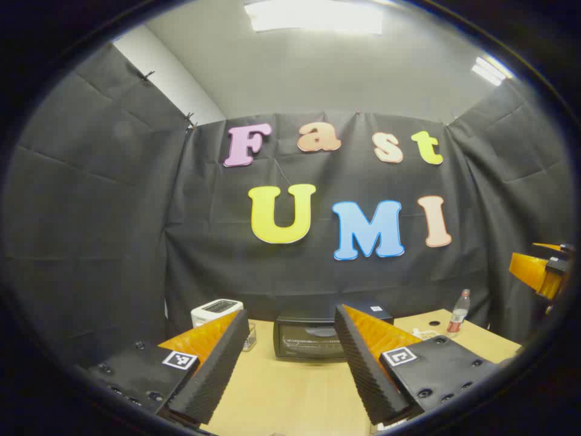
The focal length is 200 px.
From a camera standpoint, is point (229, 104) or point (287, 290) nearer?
point (287, 290)

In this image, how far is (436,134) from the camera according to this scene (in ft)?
3.454

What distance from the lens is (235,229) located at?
99.3 cm

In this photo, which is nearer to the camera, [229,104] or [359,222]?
[359,222]

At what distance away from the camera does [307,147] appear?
3.644 ft

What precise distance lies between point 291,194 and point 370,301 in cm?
70.8

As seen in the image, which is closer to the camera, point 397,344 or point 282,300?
point 397,344

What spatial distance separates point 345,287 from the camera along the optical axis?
0.864 meters

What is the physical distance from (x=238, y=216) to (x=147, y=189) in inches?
21.92

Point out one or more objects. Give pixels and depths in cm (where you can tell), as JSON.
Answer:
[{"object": "wooden table", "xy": [291, 393]}, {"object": "small bottle", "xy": [459, 311]}, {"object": "white toaster", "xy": [216, 310], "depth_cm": 61.2}, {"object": "electric oven", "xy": [310, 338], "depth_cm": 48.3}]

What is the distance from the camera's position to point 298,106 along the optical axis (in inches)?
92.22

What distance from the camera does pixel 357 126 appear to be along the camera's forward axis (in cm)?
112.8

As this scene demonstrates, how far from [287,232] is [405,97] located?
2.483 meters

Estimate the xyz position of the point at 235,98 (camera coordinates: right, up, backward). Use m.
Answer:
(-0.796, 2.019, -2.279)

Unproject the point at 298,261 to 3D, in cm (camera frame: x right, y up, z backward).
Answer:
(4.1, -24.4, -92.6)

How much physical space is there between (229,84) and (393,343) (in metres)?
3.070

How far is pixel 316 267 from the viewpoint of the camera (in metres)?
0.909

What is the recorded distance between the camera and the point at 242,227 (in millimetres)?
994
